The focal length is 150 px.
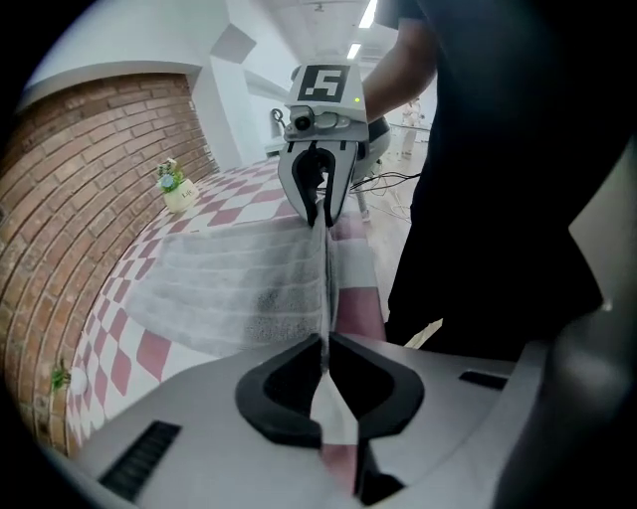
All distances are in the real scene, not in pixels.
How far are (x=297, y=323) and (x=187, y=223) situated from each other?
0.415 metres

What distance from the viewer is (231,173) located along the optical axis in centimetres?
57.4

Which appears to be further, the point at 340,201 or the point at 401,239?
the point at 401,239

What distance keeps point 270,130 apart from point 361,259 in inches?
89.35

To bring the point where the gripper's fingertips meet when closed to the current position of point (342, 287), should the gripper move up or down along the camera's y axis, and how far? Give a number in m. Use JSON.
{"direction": "up", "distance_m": 0.021}

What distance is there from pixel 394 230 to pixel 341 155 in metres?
1.365

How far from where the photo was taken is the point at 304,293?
0.145 m

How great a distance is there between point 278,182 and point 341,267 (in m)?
0.336

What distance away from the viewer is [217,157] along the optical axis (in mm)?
768

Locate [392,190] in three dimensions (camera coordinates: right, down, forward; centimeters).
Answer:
(97.8, -91.9, 185.0)

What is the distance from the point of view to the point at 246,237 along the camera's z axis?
0.665 feet

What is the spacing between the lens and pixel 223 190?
0.429 m

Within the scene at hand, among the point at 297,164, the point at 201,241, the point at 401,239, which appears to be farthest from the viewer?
the point at 401,239

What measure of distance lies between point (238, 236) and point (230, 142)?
38.01 inches

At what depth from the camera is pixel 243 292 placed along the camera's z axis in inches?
5.98

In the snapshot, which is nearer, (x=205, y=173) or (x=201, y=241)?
(x=201, y=241)

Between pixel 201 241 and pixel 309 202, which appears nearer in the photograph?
pixel 309 202

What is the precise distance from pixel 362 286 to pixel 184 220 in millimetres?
494

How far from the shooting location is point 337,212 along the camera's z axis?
158mm

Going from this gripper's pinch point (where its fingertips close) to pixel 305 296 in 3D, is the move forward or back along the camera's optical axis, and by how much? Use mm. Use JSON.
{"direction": "forward", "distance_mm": 34}

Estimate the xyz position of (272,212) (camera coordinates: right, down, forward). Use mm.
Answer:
(-96, -87, 277)

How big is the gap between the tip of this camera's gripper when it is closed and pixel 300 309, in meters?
0.041

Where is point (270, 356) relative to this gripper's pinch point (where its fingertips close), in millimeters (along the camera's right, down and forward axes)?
(-36, 2, -38)

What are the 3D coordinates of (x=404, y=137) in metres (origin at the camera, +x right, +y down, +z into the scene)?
(1.919, -2.765, 2.654)

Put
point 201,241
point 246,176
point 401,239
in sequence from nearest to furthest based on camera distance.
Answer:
point 201,241 → point 246,176 → point 401,239

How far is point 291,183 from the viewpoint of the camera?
0.166 m

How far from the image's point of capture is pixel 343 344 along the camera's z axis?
0.284ft
